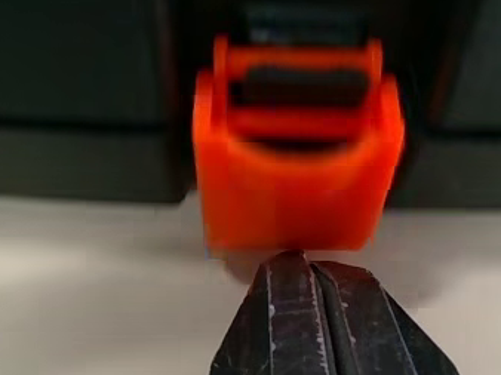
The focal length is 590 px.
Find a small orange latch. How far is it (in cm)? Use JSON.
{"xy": [300, 181], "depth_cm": 7.4}
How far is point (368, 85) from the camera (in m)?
0.071
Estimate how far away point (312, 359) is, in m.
0.066
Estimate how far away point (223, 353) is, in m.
0.071
